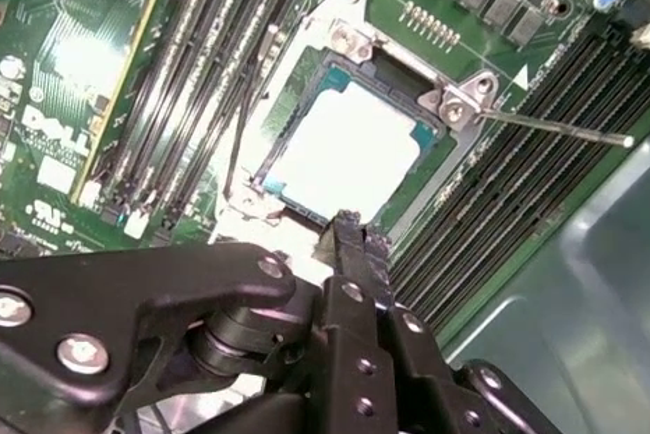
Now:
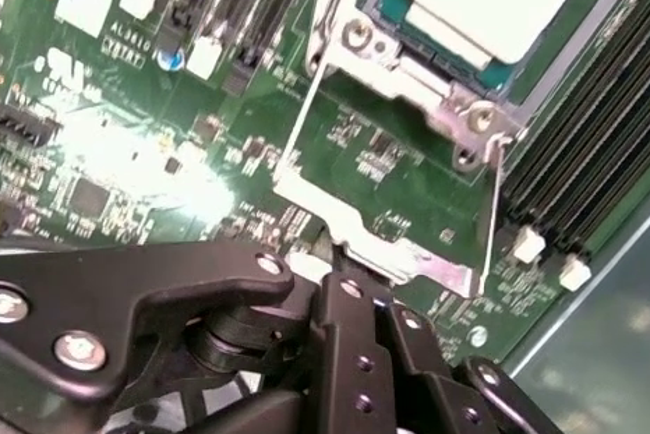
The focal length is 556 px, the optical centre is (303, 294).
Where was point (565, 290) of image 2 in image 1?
hidden
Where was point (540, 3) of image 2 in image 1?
[380, 186]
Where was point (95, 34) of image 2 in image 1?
[66, 191]
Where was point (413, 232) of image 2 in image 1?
hidden
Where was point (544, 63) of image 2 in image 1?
[394, 217]
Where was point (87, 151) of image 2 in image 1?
hidden
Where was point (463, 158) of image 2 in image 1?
hidden
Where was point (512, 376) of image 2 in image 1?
hidden
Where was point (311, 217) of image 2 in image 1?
hidden
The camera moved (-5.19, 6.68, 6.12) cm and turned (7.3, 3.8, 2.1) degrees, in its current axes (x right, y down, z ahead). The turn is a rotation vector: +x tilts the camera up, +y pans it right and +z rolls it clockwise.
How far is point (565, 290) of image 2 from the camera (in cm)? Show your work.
Match in image 1: hidden, so can't triangulate
Estimated depth ≈ 20.4 cm
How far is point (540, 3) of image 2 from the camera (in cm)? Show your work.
Match in image 1: (380, 186)
Lens distortion: small
Corrected for the turn = (380, 186) rotated by (-7.3, -3.8, -2.1) degrees = (339, 257)
Shift in y = 257 - 3 = 254 px
Pixels from centre = 257 - 294 = -37 px
Depth = (focal length · move down - pixels from centre · move ahead) / shift = (556 · 6.68 - (-37) · 6.12) / 254 = (3714.08 - (-226.44)) / 254 = 3940.52 / 254 = 15.5 cm
